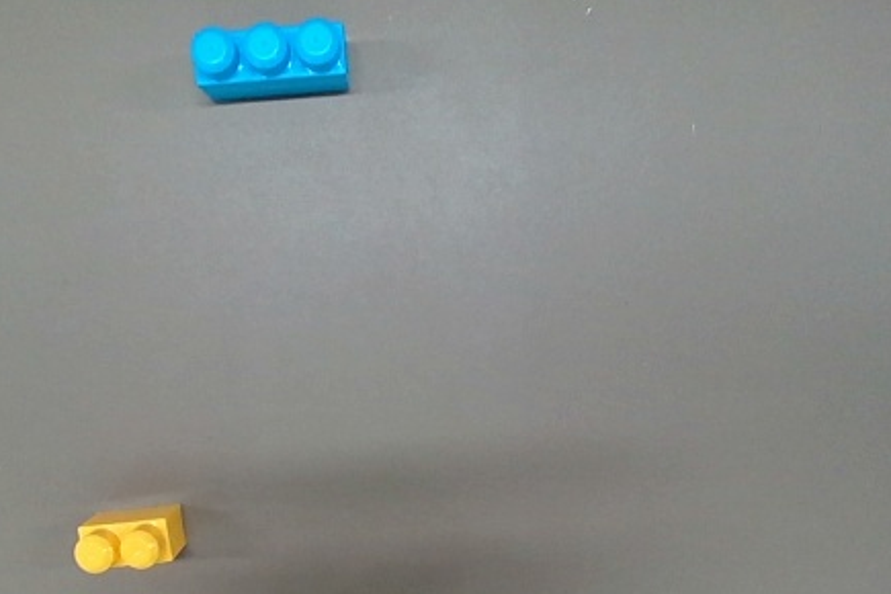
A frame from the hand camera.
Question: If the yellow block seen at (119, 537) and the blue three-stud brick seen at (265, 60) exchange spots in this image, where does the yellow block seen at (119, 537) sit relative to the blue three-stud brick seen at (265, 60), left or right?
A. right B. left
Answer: A. right

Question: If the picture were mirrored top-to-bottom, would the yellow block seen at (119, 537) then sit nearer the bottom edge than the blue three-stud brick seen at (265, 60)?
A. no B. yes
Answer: A. no

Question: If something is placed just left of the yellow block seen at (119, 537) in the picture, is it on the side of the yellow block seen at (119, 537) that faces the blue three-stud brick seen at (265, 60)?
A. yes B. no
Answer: B. no

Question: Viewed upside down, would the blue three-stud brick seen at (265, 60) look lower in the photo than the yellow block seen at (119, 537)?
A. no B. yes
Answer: B. yes

